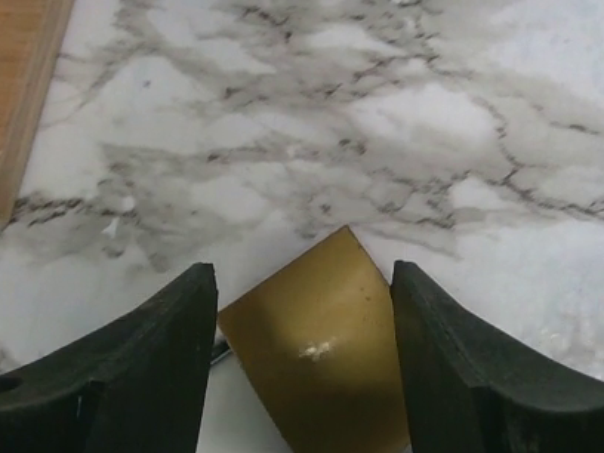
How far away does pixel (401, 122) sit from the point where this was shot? 17.7 cm
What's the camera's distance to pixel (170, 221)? 18.3 cm
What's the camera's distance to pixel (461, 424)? 7.3 cm
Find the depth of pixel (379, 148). 17.7 cm
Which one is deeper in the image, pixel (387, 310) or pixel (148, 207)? Pixel (148, 207)
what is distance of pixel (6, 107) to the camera 18.6 cm
